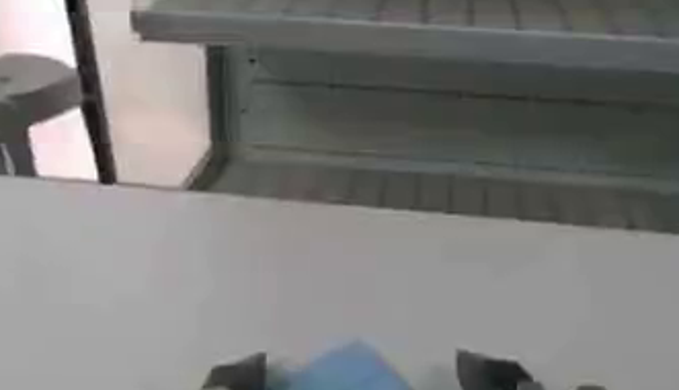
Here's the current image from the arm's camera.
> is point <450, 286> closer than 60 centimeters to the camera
yes
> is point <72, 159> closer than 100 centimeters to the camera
no
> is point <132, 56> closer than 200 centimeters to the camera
yes
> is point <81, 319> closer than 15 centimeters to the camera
no
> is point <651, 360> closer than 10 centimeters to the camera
no
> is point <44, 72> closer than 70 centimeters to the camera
no
